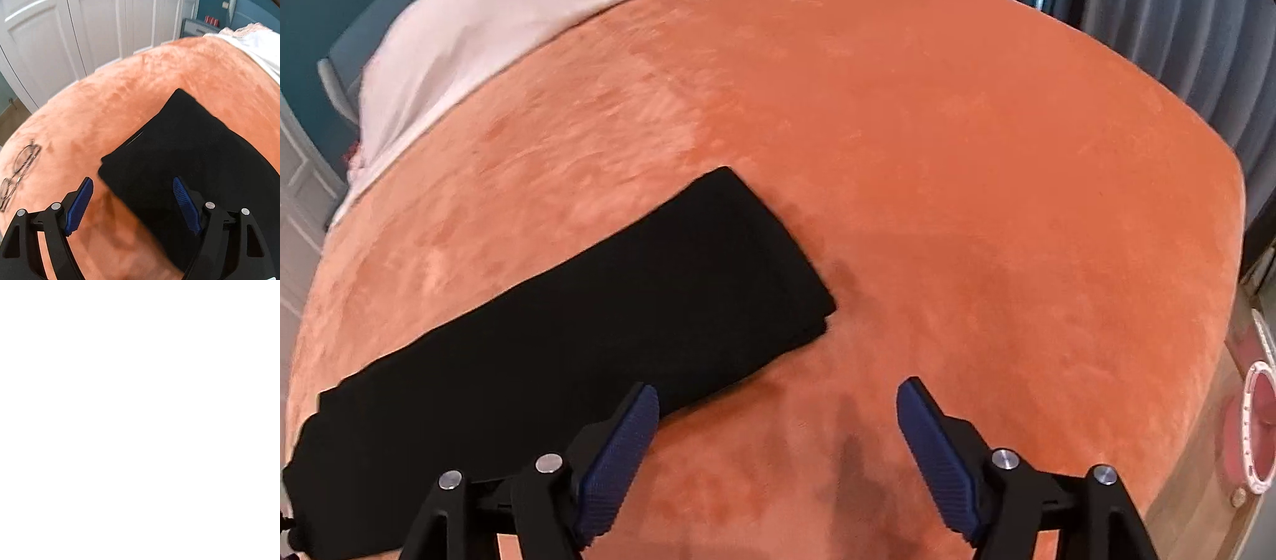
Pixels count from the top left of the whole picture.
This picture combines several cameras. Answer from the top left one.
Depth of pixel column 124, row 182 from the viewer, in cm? ~13.9 cm
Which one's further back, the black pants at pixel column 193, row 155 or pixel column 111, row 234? the black pants at pixel column 193, row 155
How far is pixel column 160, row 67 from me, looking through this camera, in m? ~0.250 m
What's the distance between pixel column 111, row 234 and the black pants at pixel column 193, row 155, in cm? ~13.2 cm
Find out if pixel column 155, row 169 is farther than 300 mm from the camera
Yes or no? no
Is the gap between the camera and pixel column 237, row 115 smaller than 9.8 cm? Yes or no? no
